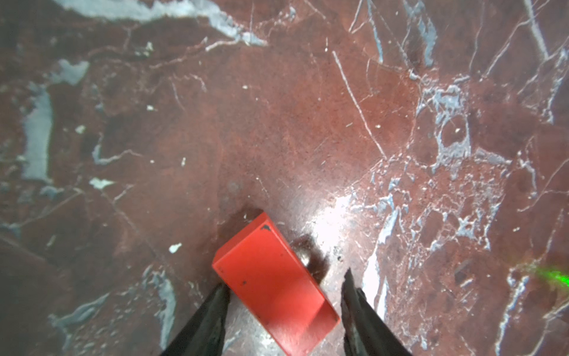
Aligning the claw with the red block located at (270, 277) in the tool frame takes 1 cm left and 1 cm up.
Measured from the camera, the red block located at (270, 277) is 9 cm away.
